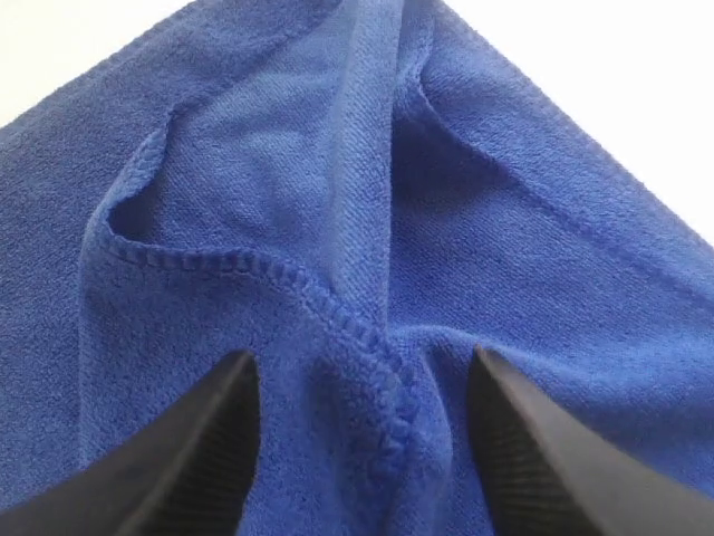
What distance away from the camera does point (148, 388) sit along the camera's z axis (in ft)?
0.506

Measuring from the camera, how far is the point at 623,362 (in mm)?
158

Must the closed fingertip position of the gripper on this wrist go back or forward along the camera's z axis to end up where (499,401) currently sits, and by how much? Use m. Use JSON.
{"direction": "back", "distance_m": 0.024}

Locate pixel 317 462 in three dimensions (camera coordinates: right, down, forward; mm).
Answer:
(-10, 58, 146)

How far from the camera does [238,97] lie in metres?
0.186

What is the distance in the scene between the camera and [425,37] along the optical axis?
0.189m

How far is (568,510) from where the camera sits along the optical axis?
0.223 ft

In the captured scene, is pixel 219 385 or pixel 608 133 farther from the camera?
pixel 608 133

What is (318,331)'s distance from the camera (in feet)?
0.491

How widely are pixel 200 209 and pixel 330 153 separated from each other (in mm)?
45

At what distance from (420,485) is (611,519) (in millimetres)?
83

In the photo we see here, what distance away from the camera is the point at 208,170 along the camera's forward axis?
177 mm

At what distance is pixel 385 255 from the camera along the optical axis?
159 mm

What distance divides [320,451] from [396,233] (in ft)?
0.223

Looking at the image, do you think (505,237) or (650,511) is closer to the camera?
(650,511)

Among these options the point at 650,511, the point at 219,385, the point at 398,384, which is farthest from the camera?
the point at 398,384

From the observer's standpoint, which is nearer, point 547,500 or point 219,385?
point 547,500

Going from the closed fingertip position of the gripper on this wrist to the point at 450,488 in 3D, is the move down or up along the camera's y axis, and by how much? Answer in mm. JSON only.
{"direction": "down", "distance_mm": 33}

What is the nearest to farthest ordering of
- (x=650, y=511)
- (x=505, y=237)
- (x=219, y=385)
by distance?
(x=650, y=511) → (x=219, y=385) → (x=505, y=237)

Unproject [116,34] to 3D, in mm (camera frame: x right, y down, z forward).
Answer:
(-86, -76, 201)

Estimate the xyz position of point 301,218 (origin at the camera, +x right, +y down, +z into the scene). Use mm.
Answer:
(-17, -8, 172)

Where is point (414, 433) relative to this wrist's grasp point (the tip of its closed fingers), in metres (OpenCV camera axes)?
(0.013, 0.016, 0.019)

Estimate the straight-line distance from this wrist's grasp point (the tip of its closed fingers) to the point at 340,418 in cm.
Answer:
2.8

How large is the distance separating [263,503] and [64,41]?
17.1cm

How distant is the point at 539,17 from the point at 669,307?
0.115m

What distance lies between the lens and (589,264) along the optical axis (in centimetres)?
17.0

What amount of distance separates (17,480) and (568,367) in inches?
6.15
